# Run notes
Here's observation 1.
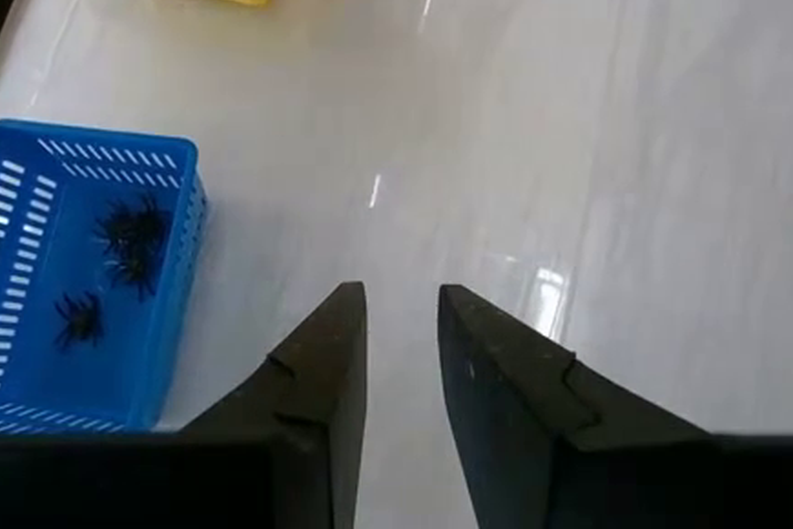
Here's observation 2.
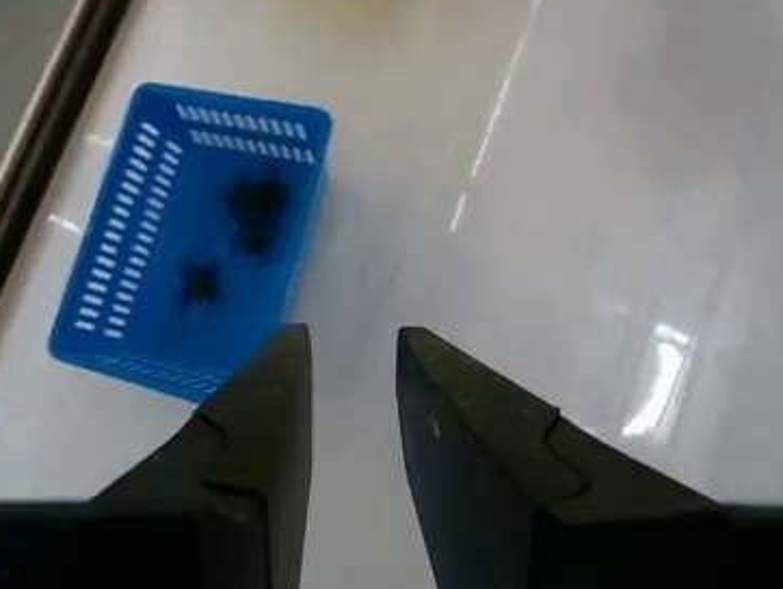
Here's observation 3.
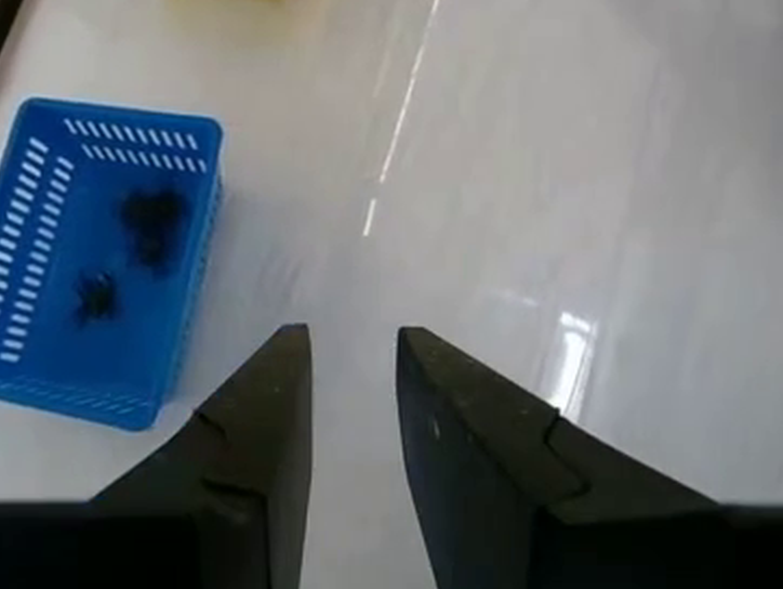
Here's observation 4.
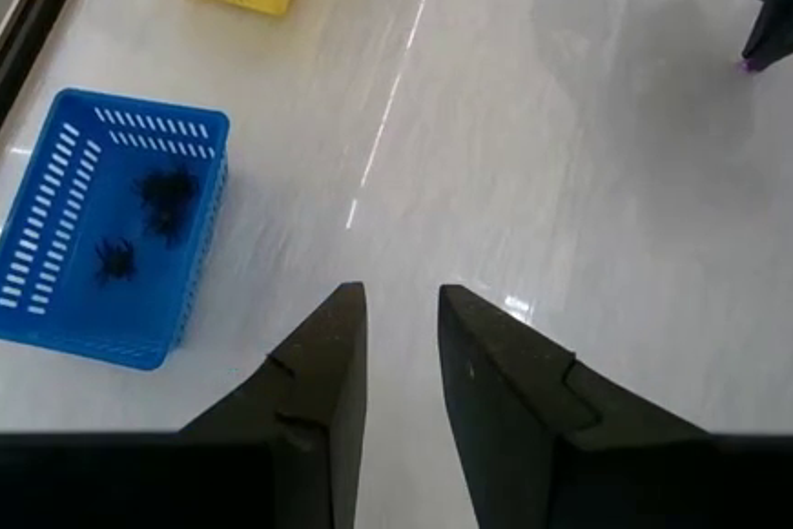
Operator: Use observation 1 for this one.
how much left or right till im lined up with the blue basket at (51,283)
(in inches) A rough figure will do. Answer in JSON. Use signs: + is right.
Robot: {"right_in": -7}
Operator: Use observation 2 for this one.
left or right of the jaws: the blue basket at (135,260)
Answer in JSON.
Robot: {"result": "left"}
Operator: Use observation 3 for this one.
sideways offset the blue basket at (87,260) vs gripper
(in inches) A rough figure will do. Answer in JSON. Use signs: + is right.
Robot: {"right_in": -5}
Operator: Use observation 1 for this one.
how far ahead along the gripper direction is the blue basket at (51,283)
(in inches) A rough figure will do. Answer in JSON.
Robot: {"result_in": 8}
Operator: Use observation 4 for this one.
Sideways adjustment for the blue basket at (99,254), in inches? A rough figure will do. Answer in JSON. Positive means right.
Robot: {"right_in": -7}
